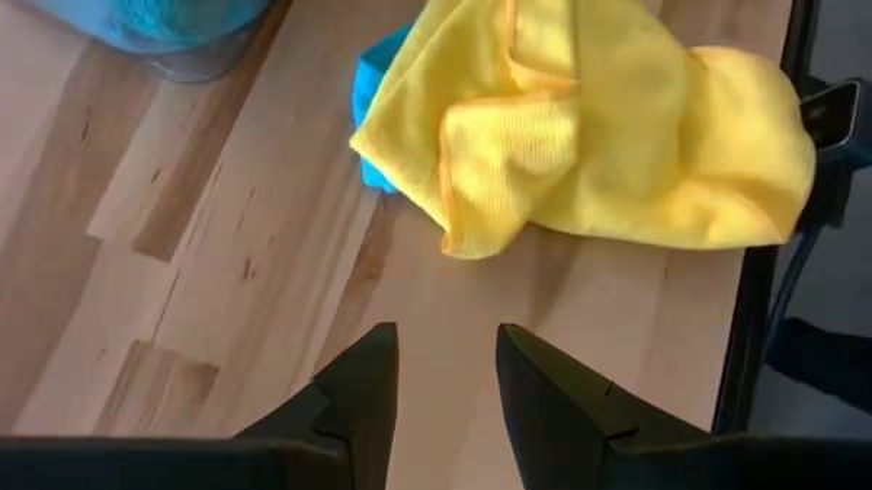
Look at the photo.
For the TCP to aim directly at the yellow cloth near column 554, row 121, the required in-plane correction is 59 millimeters right and 44 millimeters up.
The yellow cloth lies ahead of the gripper tips, along the gripper axis, by 143 millimeters.
